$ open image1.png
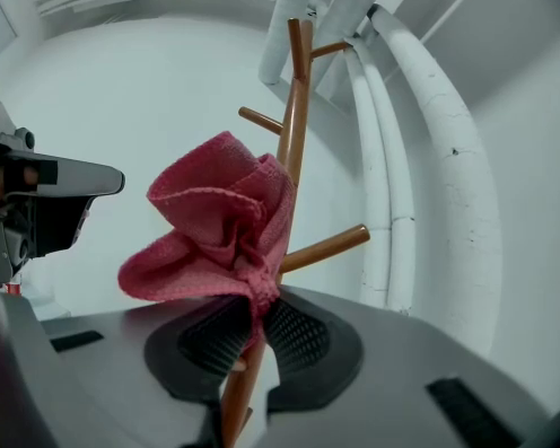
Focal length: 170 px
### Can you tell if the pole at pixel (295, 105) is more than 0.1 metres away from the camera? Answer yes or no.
Yes

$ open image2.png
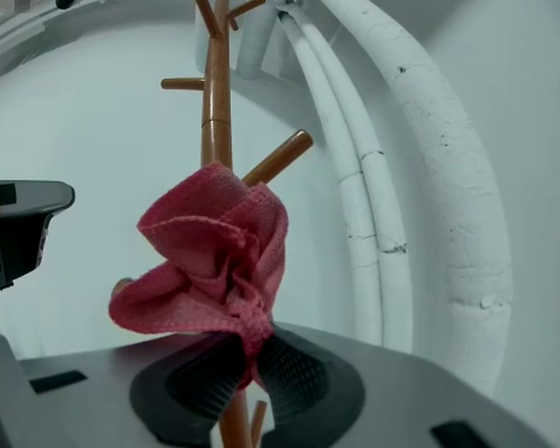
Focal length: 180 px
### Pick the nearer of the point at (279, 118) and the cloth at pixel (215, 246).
The cloth at pixel (215, 246) is closer to the camera.

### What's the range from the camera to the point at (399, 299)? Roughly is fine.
Roughly 0.24 metres from the viewpoint.

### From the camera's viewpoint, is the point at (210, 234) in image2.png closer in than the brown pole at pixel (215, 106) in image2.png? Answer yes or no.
Yes

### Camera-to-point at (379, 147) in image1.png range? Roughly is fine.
I'd estimate 0.34 metres.

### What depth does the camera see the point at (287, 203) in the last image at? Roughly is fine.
The camera is 0.64 metres from the point at (287, 203) in the last image.

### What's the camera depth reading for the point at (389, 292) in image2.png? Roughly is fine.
About 0.25 metres from the camera.

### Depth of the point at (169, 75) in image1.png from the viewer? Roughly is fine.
Looks like 0.50 metres.

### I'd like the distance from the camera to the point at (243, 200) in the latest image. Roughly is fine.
About 0.10 metres.

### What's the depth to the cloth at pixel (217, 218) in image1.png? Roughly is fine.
I'd say 0.09 metres.

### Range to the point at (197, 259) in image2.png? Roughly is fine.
It's roughly 0.09 metres from the lens.

